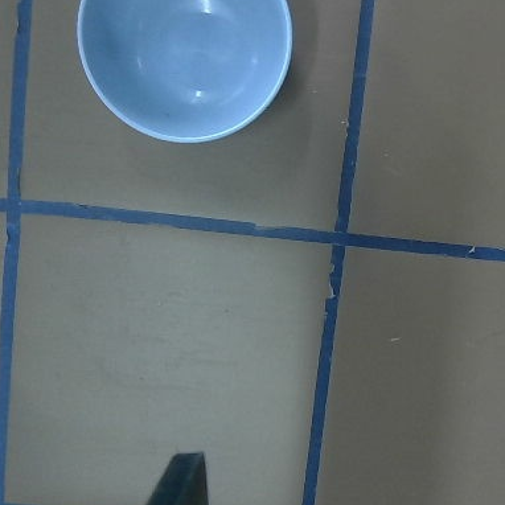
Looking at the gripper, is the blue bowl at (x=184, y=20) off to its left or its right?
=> Left.
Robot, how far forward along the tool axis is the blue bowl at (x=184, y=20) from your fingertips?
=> 29.3 cm more.
